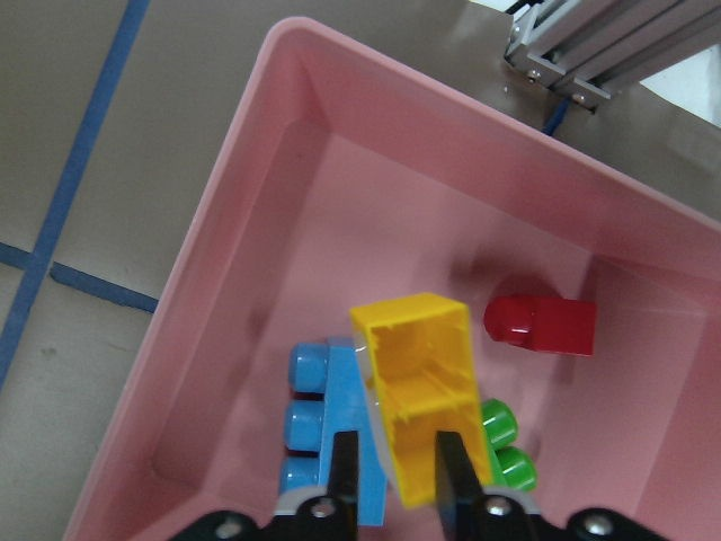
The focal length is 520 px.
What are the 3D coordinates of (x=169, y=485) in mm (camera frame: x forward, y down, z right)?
(294, 120, -109)

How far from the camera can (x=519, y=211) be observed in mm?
309

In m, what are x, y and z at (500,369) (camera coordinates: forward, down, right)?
(0.327, 0.060, 0.086)

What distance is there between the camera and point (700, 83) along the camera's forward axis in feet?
1.125

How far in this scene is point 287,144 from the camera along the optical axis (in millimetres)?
299

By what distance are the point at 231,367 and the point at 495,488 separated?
202 mm

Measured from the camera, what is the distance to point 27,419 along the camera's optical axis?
0.288 meters

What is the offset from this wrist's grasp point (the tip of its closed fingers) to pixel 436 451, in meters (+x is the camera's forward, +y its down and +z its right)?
(0.056, 0.017, 0.018)

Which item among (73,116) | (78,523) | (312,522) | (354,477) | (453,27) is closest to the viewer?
(312,522)

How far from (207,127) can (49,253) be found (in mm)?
111

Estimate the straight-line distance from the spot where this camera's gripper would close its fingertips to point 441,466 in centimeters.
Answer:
4.9

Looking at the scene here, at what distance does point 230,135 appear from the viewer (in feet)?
0.653

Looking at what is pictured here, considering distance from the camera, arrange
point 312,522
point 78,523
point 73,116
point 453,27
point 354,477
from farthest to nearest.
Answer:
point 453,27, point 73,116, point 78,523, point 354,477, point 312,522

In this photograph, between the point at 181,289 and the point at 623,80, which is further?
the point at 623,80

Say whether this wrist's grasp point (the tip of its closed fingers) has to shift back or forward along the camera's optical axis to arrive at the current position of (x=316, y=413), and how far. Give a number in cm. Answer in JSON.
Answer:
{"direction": "forward", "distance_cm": 12.3}

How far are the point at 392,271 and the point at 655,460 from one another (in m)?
0.217

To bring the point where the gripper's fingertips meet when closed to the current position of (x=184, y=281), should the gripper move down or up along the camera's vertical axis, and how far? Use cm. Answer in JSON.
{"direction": "up", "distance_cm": 5.4}

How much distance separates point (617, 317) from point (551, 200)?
0.112m

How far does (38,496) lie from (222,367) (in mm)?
123

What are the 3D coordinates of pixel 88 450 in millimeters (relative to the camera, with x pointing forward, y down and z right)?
(293, 100, -154)

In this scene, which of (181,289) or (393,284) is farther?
(393,284)

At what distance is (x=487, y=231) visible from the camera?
1.054ft

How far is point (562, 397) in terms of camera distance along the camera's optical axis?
0.333 meters

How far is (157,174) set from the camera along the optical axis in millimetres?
293

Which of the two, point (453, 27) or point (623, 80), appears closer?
point (623, 80)

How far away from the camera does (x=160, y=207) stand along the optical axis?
0.966 feet
